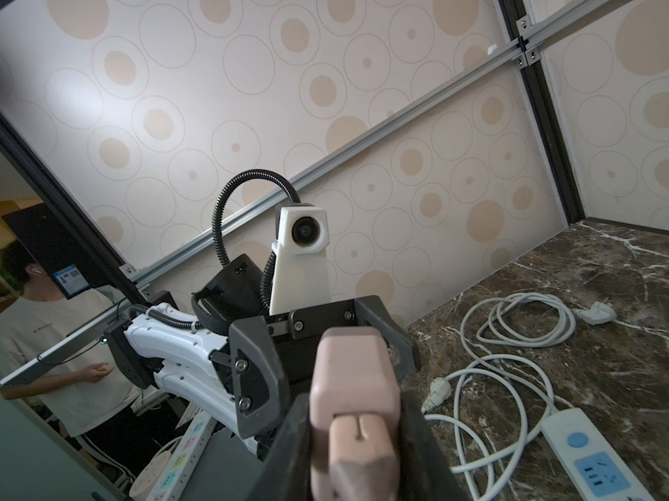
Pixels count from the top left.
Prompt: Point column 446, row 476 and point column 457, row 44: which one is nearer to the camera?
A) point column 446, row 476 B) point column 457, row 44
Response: A) point column 446, row 476

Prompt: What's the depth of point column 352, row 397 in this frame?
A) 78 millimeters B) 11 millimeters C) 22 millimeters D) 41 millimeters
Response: A) 78 millimeters

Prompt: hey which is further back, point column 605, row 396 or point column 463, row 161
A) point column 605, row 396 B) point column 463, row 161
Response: B) point column 463, row 161

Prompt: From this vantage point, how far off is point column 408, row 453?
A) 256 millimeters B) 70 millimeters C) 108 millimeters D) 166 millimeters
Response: B) 70 millimeters

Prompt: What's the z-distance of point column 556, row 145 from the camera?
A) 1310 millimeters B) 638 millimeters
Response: B) 638 millimeters

